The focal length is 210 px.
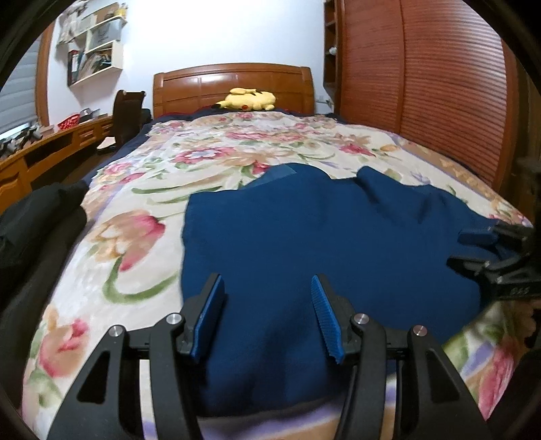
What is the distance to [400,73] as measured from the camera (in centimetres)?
76.3

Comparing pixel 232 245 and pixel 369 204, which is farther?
pixel 369 204

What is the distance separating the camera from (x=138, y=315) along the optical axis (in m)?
0.154

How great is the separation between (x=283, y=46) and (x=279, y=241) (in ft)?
6.816

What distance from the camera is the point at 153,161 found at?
0.580m

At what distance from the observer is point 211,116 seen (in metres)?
1.306

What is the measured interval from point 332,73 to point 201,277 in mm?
2148

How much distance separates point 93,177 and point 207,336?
728mm

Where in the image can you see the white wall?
(219,34)

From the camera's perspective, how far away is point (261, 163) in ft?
1.659

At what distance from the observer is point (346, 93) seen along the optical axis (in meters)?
1.338

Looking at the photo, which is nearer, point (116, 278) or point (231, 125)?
point (116, 278)

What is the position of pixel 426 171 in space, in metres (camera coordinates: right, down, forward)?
(0.515, -0.175, 0.519)

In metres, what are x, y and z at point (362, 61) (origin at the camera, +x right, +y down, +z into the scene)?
(0.672, -1.170, 1.031)

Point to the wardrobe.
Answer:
(439, 101)

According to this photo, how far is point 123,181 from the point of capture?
0.440 m

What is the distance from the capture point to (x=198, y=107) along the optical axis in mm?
1463

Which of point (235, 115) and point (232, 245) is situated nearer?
point (232, 245)

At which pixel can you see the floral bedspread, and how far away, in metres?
(111,257), 0.216 metres

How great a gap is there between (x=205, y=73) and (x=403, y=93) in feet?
5.004
